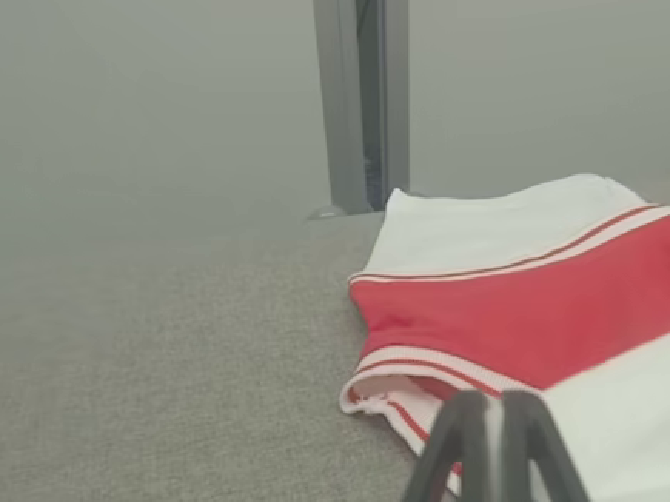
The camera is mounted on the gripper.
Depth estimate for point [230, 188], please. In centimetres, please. Roughly 65.2 cm
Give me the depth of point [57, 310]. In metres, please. Roughly 0.312 m
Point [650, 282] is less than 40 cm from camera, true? Yes
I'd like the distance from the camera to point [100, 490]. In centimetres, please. Roughly 21.4 cm
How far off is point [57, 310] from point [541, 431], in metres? Roughly 0.258 m
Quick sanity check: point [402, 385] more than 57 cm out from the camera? No
